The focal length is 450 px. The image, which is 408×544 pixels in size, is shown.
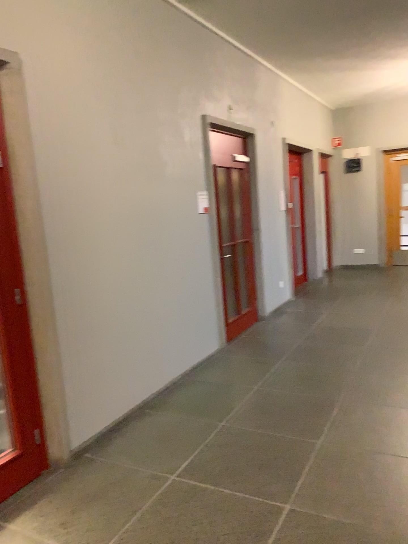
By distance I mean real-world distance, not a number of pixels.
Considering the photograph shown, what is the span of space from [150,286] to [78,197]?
108 centimetres

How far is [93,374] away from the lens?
3141 mm

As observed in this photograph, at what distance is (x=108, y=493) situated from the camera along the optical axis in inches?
98.1

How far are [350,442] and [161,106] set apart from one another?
9.97ft

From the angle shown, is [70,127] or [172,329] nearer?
[70,127]

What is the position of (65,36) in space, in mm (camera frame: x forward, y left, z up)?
(2920, 888, 1488)

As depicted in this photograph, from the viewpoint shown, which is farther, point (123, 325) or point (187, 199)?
point (187, 199)

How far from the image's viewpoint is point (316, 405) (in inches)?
132

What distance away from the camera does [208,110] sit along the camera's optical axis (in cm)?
476

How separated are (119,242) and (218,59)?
9.00ft

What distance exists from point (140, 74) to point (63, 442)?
2813 millimetres

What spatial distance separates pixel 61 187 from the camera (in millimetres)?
2896

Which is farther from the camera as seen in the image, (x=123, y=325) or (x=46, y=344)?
(x=123, y=325)

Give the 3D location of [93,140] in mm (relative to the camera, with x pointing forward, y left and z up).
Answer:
(3164, 768, 882)

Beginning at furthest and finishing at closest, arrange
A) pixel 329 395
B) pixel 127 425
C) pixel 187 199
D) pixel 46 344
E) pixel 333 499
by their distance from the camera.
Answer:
pixel 187 199
pixel 329 395
pixel 127 425
pixel 46 344
pixel 333 499

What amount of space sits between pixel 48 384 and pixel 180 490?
1000 mm

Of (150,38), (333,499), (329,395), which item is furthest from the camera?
(150,38)

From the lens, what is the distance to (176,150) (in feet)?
13.8

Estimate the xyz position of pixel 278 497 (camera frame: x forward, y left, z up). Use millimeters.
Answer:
(2352, -393, -1205)

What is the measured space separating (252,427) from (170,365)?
116 cm

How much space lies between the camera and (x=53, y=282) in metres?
2.80

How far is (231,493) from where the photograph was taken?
7.90 feet

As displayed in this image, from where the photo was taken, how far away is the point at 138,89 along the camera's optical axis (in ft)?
11.9
